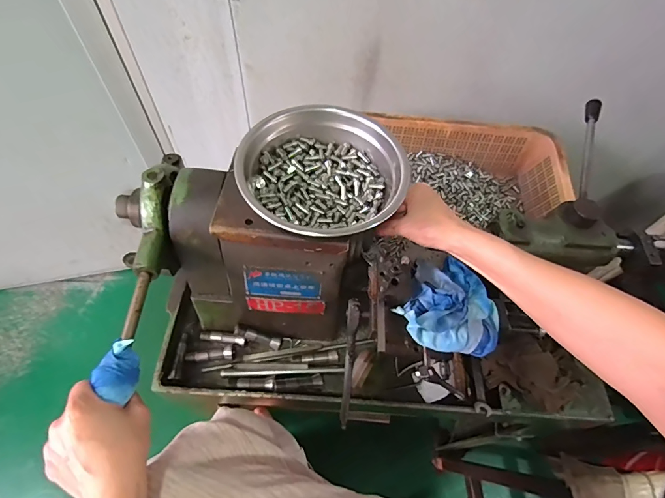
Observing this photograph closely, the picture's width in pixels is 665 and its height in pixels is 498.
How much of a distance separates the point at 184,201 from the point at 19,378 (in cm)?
125.0

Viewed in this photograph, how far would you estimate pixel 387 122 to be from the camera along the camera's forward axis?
0.716 metres

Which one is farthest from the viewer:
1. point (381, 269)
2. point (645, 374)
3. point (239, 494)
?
point (381, 269)

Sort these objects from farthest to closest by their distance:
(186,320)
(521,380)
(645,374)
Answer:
1. (186,320)
2. (521,380)
3. (645,374)

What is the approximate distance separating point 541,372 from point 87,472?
554 millimetres

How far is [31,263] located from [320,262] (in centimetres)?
130.1

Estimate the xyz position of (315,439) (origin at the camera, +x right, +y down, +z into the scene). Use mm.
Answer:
(-50, 565, 1098)

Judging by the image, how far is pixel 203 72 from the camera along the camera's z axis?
2.490 ft

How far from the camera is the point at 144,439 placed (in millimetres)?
318

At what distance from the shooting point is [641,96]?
0.921 m

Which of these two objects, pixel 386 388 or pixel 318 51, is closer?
pixel 386 388

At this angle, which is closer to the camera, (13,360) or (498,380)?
(498,380)

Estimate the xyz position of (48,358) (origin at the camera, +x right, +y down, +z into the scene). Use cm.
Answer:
(-96.3, 37.3, 125.7)

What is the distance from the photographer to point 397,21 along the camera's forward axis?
648mm

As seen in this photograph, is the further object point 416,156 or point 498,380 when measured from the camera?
point 416,156

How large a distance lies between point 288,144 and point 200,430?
33.5cm

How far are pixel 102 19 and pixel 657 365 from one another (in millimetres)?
917

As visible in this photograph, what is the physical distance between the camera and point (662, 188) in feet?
3.521

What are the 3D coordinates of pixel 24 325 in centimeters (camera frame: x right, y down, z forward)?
(-106.6, 26.5, 128.3)

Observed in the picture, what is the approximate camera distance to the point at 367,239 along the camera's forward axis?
0.453 meters

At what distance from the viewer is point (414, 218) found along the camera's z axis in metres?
0.417

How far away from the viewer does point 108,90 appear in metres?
0.790

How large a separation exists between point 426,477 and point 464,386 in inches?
27.64
